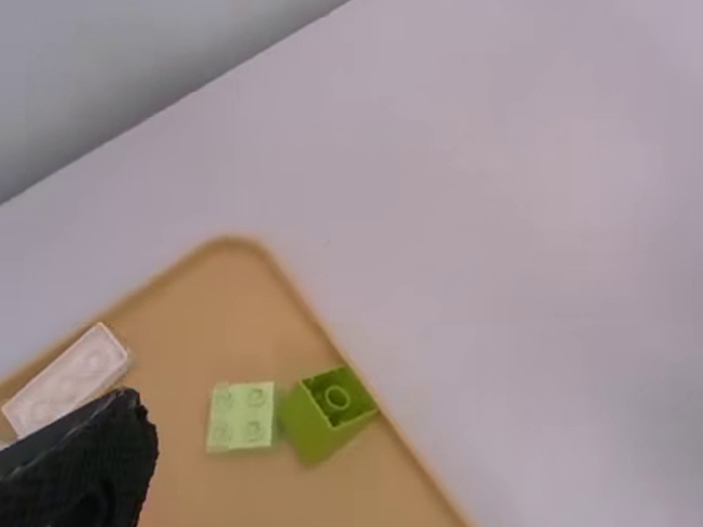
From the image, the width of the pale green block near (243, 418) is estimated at 3.4 centimetres.
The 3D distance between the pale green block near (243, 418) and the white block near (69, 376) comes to 10.8 centimetres.
